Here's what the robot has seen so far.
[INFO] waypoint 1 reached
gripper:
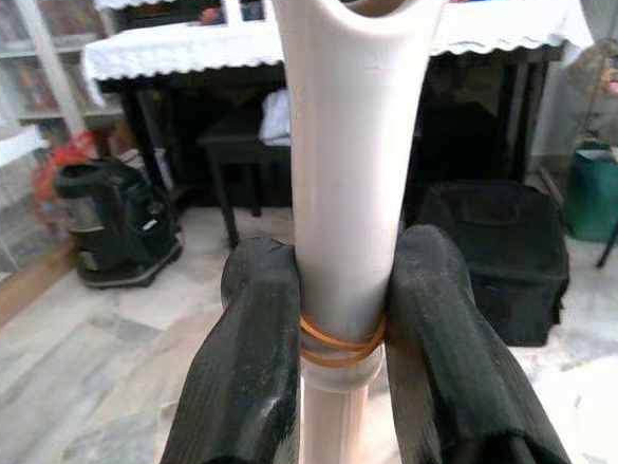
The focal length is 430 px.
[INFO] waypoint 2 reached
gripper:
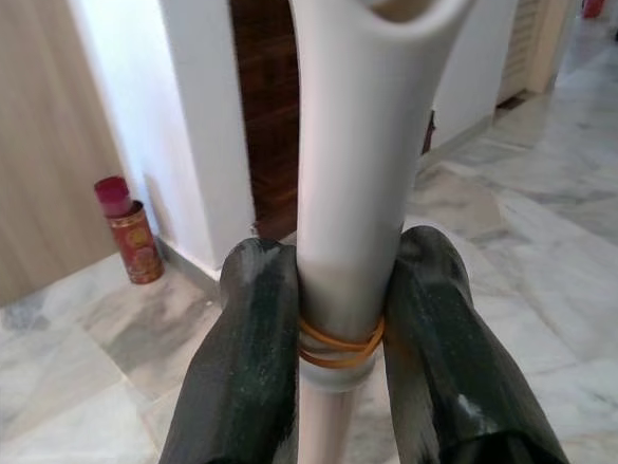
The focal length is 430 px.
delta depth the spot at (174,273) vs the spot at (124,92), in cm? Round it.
26 cm
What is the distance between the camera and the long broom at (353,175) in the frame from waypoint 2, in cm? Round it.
7 cm
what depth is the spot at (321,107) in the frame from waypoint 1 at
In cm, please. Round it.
7 cm
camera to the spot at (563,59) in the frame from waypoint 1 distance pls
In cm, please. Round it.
109 cm
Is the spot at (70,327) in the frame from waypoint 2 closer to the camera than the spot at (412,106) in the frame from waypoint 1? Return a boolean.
false
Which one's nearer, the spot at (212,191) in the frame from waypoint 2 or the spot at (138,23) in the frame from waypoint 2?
the spot at (138,23) in the frame from waypoint 2
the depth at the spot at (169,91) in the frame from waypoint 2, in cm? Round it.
86 cm
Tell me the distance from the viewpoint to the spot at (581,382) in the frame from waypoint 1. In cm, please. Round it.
100 cm
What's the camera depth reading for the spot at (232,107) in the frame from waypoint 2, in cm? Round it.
93 cm
